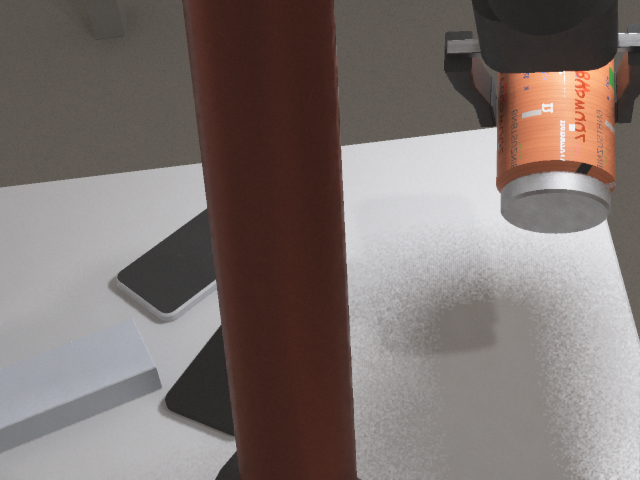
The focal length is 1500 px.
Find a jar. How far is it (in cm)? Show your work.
Position in the image: (556, 149)
Edge pixels: (497, 147), (614, 145)
Apparent span = √((614 - 497)² + (147 - 145)²) = 117 px
Real span ≈ 7.3 cm
Distance = focal length · real span / apparent span = 1500 · 7.3 / 117 = 93.6 cm
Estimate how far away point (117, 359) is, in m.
1.10
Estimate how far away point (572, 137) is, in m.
0.93
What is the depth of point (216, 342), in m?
1.12
